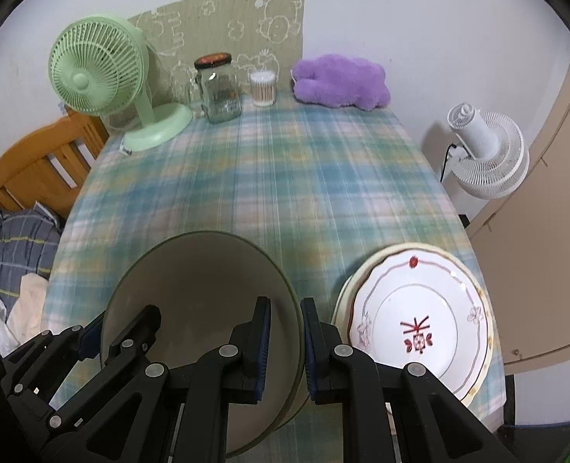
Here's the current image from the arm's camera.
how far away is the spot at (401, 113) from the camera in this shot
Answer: 58.6 cm
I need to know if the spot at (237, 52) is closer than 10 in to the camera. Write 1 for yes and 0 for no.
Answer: 0
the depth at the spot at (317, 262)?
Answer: 28.0 cm
